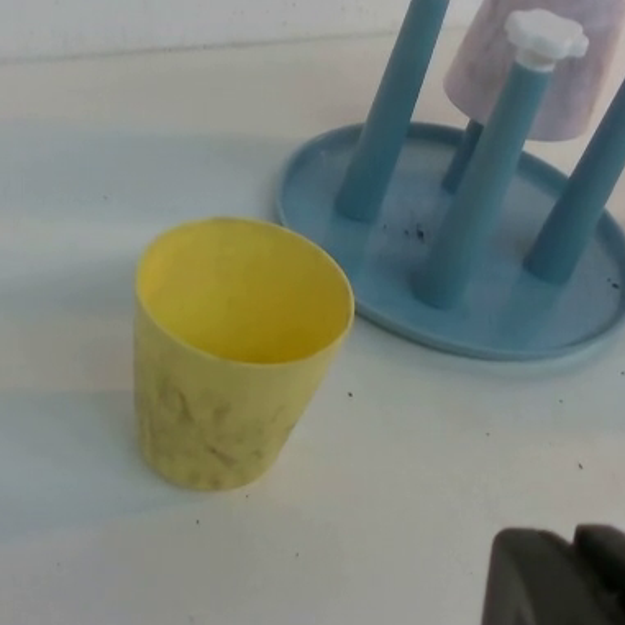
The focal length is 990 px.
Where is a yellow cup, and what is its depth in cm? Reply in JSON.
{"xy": [243, 304], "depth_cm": 40.5}
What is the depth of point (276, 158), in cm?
58.7
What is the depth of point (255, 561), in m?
0.380
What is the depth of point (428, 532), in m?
0.401
